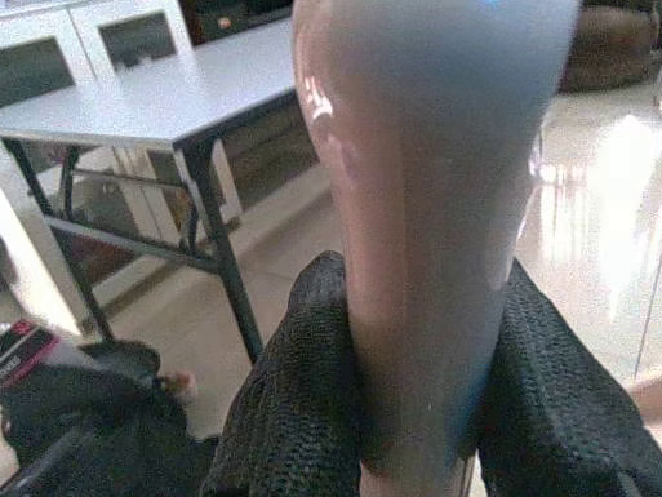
In the actual world, the spot at (x=336, y=371) is how far from the spot at (x=310, y=373)? (Unit: centimetres) Tell me briefly.
=> Just about 0.4 cm.
Which one's further back, the spot at (x=310, y=373) or the spot at (x=96, y=304)? Tell me briefly.
=> Looks like the spot at (x=96, y=304).
Please tell me the depth of the spot at (x=524, y=378) as seen from the camera. (Unit: centimetres) Tell me briefly.
=> It's roughly 6.4 cm from the lens.
Depth estimate for the spot at (x=316, y=322), please. (Unit: centimetres) Tell me briefly.
=> 7.1 cm or so.
I need the actual distance from the spot at (x=316, y=322) to the spot at (x=524, y=378), not the on-screen one. (Unit: centimetres) Tell me briefly.
=> Around 2.7 cm, point to point.
Let me know whether the spot at (x=336, y=371) is farther from the camera than 11 cm.
=> nope
